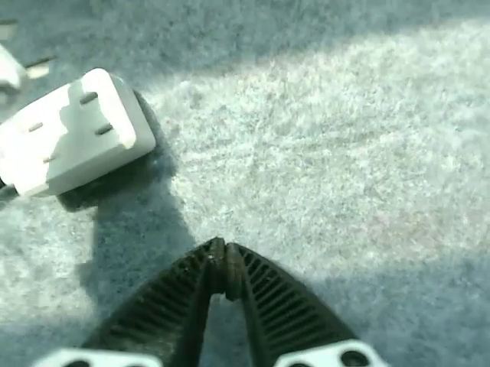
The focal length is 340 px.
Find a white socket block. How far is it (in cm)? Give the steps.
Position in the image: (73, 138)
Edge pixels: (46, 94), (90, 181)
Apparent span = sqrt((90 - 46)^2 + (181 - 94)^2) = 97 px
Real span: about 3.4 cm
Distance from the camera = focal length * real span / apparent span = 340 * 3.4 / 97 = 11.9 cm
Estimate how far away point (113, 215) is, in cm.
13.8
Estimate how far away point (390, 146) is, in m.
0.134
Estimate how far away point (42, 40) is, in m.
0.140
